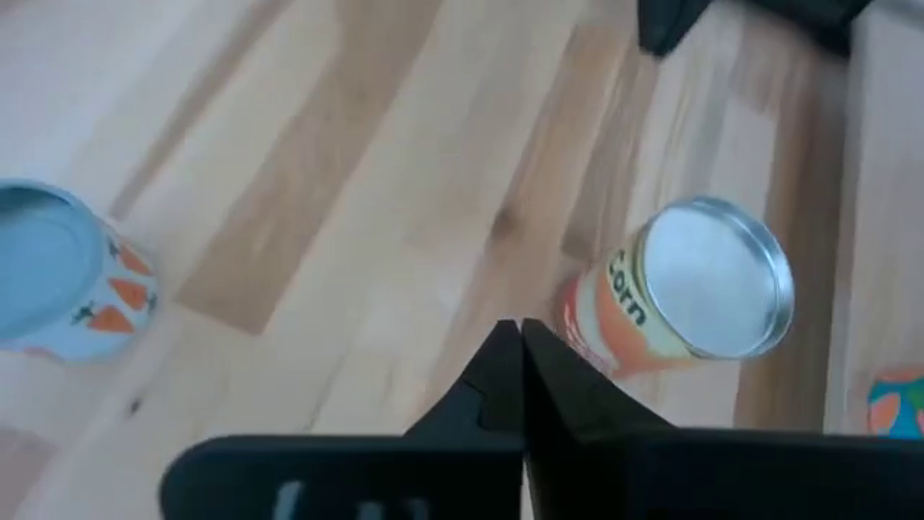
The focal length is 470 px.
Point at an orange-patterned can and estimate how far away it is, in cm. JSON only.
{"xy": [685, 301], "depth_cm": 18.5}
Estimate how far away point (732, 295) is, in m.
0.19
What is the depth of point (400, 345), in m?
0.25
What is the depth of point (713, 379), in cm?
28.9
